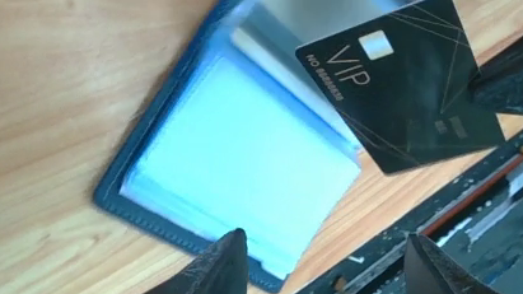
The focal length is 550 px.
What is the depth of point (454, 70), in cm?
19.0
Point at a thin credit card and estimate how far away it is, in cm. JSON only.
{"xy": [393, 68], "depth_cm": 19.0}
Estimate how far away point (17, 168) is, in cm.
18.6
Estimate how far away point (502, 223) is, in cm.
39.7
